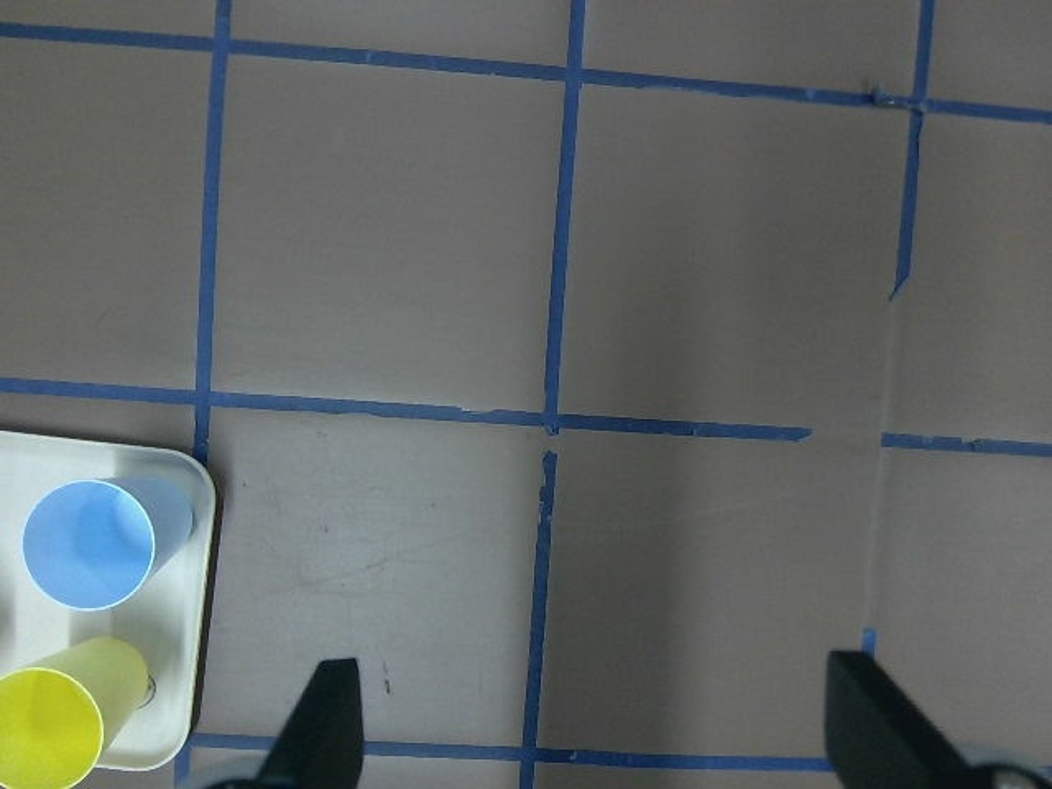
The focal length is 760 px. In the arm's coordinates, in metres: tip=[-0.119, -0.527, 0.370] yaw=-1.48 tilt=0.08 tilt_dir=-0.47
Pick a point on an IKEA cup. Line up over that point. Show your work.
IKEA cup: pixel (101, 535)
Spot straight below the gripper: (525, 460)
Gap right in the image: about -0.268 m
Gap up in the image: about -0.037 m
Image right, in the arm's axes = (cos(yaw), sin(yaw)) = (cos(-1.48), sin(-1.48)) = (0.091, -0.996)
Image up, in the arm's axes = (-sin(yaw), cos(yaw)) = (0.996, 0.091)
Move = gap right * image right + gap up * image up = -0.268 * (0.091, -0.996) + (-0.037) * (0.996, 0.091) = (-0.061, 0.264) m
Goal = tip + move = (-0.119, -0.527) + (-0.061, 0.264) = (-0.180, -0.263) m
Length of the move = sqrt((-0.061)^2 + 0.264^2) = 0.271 m
Already lined up (within 0.02 m)? 0.271 >= 0.02, so no
